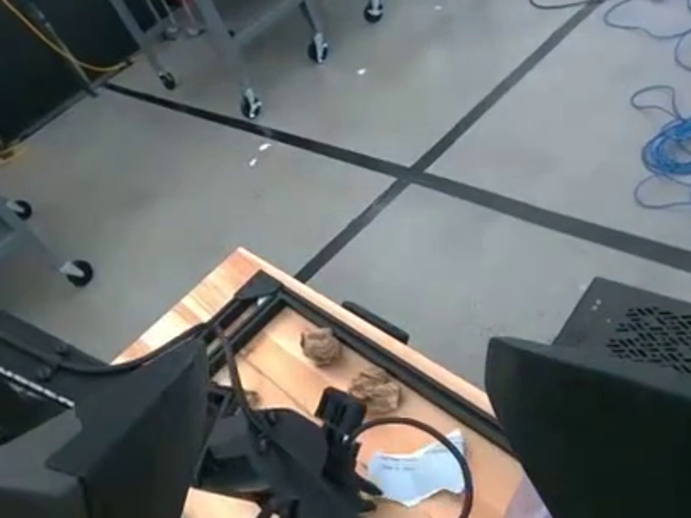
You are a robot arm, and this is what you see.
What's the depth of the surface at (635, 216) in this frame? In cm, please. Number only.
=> 173
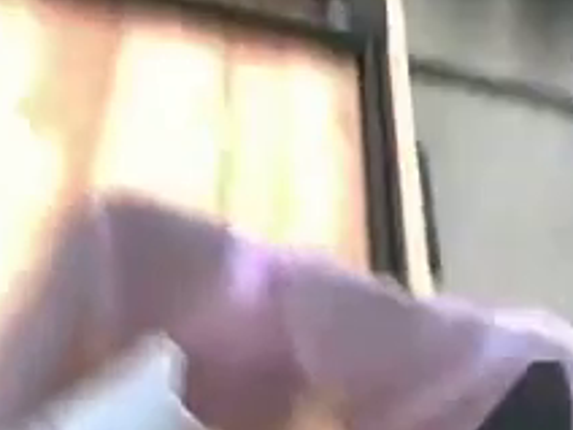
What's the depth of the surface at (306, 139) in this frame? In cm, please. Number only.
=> 65
